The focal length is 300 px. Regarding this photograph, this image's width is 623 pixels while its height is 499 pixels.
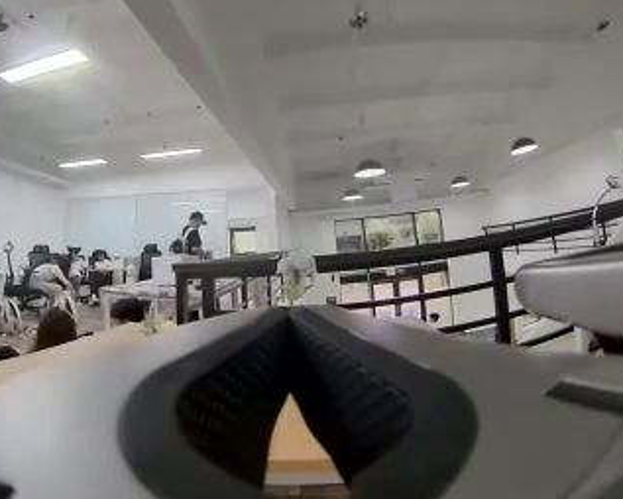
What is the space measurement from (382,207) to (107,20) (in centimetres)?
591.2

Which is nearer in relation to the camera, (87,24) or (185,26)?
(185,26)

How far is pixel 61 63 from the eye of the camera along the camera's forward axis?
1739mm

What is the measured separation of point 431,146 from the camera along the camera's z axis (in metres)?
6.192

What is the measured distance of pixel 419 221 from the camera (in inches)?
250.30

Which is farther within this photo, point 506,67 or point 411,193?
point 411,193

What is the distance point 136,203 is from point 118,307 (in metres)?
4.065

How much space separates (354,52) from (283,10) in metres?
1.227

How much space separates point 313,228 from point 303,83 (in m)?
3.135

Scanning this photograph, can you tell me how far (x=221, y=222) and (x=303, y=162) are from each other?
2.361 metres

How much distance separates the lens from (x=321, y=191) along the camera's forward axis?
21.350ft

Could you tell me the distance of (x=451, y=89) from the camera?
4.444 m

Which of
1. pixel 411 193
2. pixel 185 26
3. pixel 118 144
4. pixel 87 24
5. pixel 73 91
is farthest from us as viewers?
pixel 411 193

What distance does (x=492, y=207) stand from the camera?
6360 millimetres

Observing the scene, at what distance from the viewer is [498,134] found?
19.723ft

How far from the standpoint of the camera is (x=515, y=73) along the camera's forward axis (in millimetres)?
3999

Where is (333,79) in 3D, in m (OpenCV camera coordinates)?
(0.384, -2.513, 3.974)

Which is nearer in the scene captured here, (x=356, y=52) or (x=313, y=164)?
(x=356, y=52)

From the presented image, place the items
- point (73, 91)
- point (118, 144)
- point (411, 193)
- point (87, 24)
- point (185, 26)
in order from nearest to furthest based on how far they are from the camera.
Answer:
1. point (185, 26)
2. point (87, 24)
3. point (73, 91)
4. point (118, 144)
5. point (411, 193)

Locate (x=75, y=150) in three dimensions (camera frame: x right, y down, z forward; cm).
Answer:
(-501.4, -187.0, 490.5)

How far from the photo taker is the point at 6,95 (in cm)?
287.8

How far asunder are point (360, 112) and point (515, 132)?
152.77 inches

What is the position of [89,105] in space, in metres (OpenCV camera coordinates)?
(-3.724, -2.251, 3.729)
